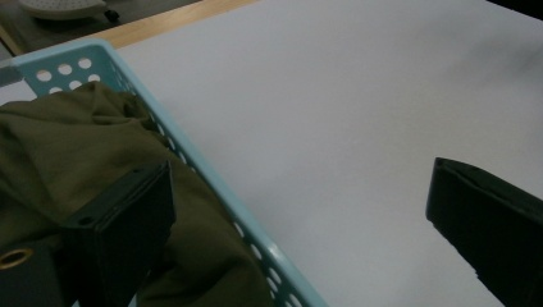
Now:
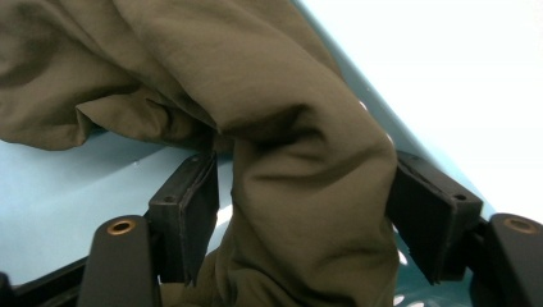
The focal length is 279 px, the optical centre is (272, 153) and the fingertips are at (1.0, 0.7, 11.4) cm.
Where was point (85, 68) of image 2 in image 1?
[23, 219]
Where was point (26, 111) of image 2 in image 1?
out of view
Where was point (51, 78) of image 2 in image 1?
out of view
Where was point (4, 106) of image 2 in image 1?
out of view
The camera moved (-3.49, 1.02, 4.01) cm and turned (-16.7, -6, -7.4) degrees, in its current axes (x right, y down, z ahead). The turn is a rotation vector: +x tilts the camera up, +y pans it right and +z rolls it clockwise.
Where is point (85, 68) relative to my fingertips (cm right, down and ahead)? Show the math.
Match in image 1: (23, 219)
Lens distortion: small
Without the rotation = (23, 219) rotated by (16.7, 6, 7.4) degrees = (72, 107)
Parallax in y = 107 - 68 = 39 px
Pixels from centre = 107 - 153 = -46 px
Depth = (focal length * move down - pixels from centre * move ahead) / parallax = (279 * 1.02 - (-46) * 4.01) / 39 = (284.58 - (-184.46)) / 39 = 469.04 / 39 = 12.0 cm
Right of the camera = (x - centre x) * depth / focal length = (85 - 272) * 12.0 / 279 = -8.0 cm
Down from the camera = (y - centre y) * depth / focal length = (68 - 153) * 12.0 / 279 = -3.7 cm
Offset = (right, down, depth) - fingertips = (-8.0, -3.7, 12.0) - (1.0, 0.7, 11.4) = (-9.0, -4.4, 0.6) cm
If I closed now, would that point be between the fingertips? no
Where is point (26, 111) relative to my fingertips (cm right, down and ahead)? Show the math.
Match in image 1: out of view, so can't triangulate
Depth by eye ~ 14.1 cm
Right of the camera ~ -12.6 cm
Down from the camera ~ -2.1 cm
Offset = (right, down, depth) - fingertips = (-12.6, -2.1, 14.1) - (1.0, 0.7, 11.4) = (-13.6, -2.8, 2.7) cm
If I closed now, would that point be between the fingertips? no
